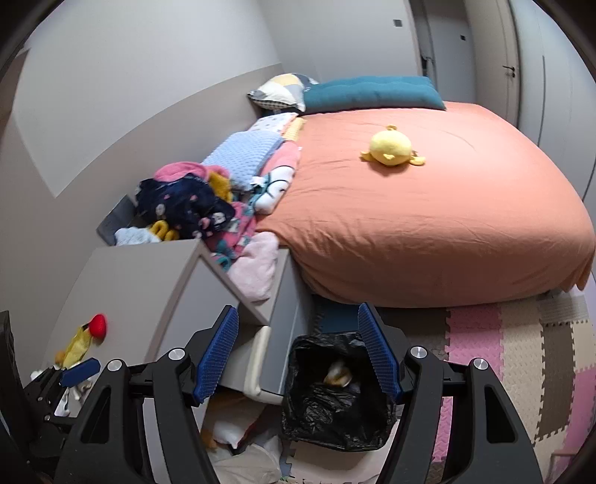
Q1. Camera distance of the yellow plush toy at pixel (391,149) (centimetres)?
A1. About 77.7 cm.

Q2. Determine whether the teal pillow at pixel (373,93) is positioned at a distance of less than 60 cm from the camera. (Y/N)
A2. N.

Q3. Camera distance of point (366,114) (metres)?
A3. About 1.311 m.

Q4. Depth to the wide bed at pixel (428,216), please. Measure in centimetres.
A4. About 63.0 cm.

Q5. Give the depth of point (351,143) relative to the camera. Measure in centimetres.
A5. About 103.5 cm.

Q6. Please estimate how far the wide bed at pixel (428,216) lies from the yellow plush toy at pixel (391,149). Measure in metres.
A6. About 0.325 m.

